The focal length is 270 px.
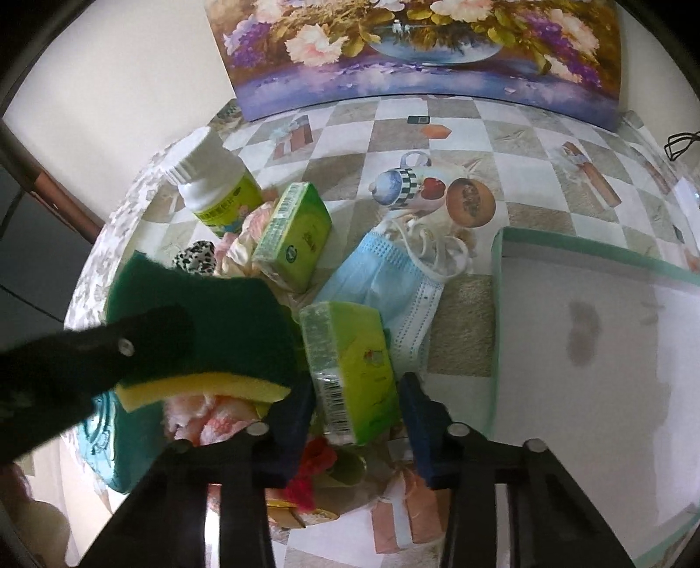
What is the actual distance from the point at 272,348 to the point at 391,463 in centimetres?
9.3

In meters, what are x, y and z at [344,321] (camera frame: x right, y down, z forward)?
(-0.005, 0.006, 0.114)

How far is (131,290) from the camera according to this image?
0.092 m

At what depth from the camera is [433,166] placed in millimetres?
207

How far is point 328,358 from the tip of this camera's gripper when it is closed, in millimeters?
30

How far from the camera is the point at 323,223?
18.9cm

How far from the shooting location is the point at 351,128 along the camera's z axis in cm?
25.9

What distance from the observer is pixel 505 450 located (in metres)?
0.064

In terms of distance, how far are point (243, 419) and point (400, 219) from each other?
156mm

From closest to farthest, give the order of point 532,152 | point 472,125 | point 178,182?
point 178,182 < point 532,152 < point 472,125

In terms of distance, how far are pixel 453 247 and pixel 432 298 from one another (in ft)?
0.166

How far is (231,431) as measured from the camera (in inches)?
4.30

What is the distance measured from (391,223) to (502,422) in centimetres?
14.2

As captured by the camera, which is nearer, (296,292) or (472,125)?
(296,292)

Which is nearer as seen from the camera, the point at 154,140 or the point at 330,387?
the point at 330,387

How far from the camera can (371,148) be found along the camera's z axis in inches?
9.26

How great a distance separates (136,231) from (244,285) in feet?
0.915

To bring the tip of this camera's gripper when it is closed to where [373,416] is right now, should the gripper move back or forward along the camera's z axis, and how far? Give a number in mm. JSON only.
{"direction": "back", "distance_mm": 18}

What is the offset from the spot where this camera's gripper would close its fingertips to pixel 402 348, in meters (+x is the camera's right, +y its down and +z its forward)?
(0.024, -0.016, 0.007)

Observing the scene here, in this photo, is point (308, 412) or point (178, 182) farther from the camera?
point (178, 182)

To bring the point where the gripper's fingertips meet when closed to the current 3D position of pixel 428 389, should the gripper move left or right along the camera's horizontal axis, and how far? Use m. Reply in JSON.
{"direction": "right", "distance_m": 0.042}

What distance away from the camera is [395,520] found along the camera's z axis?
0.392 feet

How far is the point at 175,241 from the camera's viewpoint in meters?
0.259

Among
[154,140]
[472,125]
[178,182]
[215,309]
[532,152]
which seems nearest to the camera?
[215,309]

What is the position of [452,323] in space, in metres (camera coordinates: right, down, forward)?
(0.060, 0.010, 0.157)

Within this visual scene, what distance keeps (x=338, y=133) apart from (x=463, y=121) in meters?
0.142

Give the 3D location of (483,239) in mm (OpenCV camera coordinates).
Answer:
(91, -49, 171)
